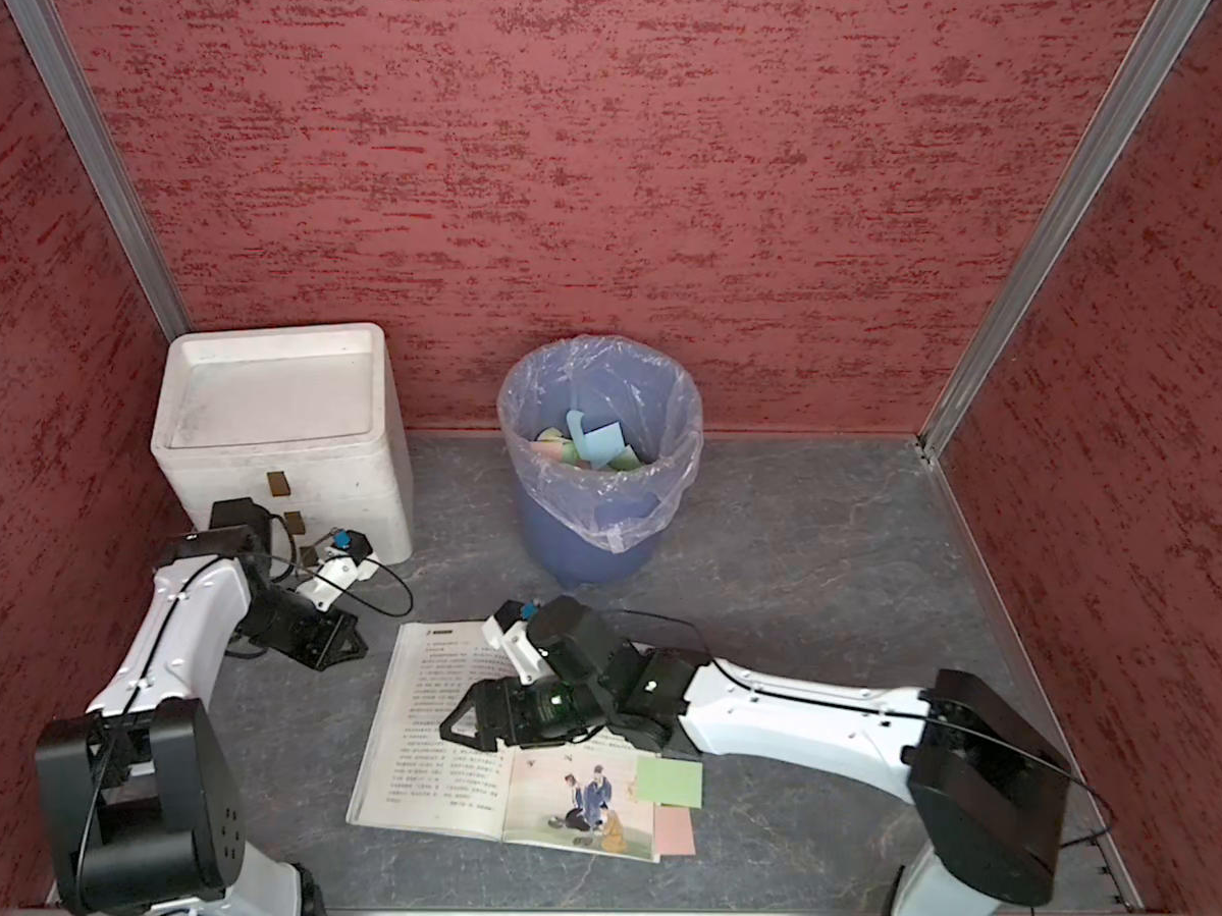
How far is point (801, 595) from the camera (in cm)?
104.5
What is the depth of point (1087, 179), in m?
0.91
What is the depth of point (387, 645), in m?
0.99
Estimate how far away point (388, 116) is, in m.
0.86
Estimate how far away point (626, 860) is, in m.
0.81
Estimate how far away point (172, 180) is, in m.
0.94
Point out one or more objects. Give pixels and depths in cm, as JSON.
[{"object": "clear plastic bin liner", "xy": [638, 393], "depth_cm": 99.2}]
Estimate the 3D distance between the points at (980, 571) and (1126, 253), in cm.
48.0
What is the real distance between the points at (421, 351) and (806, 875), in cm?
86.8
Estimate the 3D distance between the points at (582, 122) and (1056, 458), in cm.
75.4
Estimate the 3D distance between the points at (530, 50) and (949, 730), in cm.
78.0
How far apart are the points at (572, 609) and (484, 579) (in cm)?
42.1
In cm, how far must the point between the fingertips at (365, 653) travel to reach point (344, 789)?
16.4
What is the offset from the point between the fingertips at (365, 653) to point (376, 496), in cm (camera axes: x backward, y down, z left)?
-9.1, -18.2, 0.8
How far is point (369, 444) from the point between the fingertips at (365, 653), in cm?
24.6
